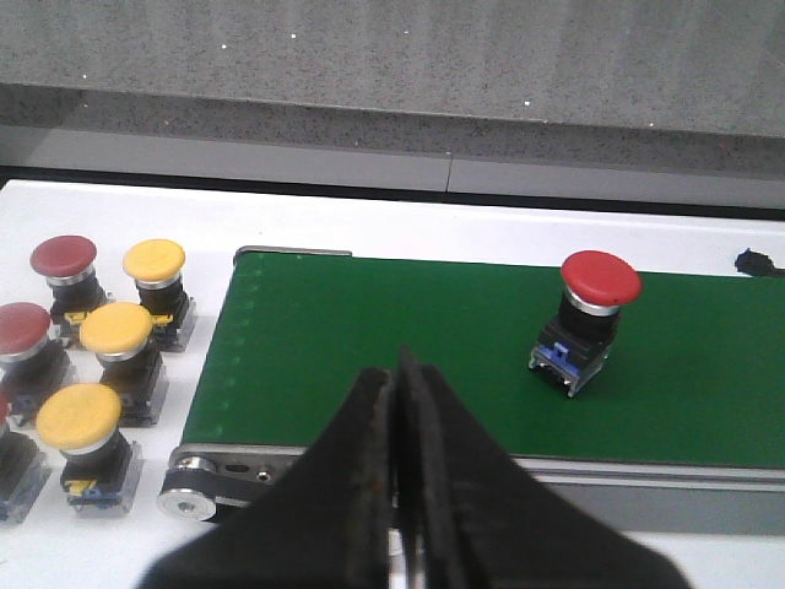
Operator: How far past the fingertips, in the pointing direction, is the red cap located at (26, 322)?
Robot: approximately 22.1 cm
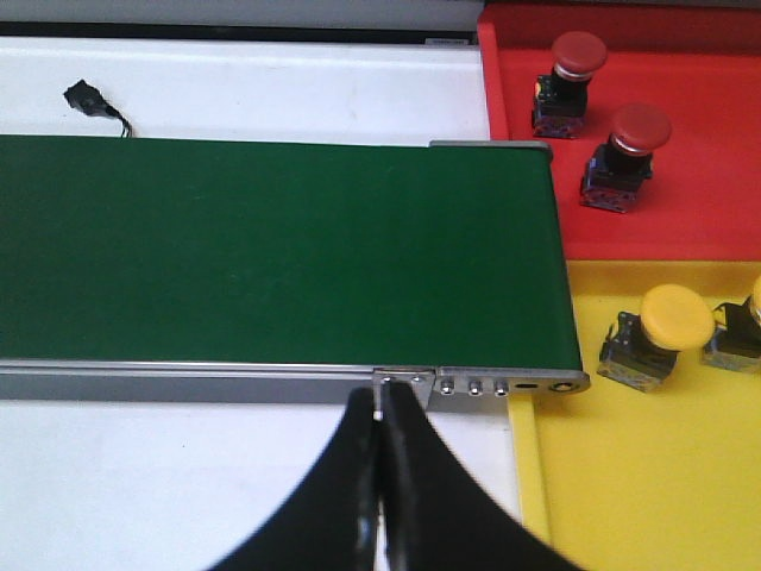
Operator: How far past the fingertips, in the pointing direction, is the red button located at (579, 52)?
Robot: approximately 33.2 cm
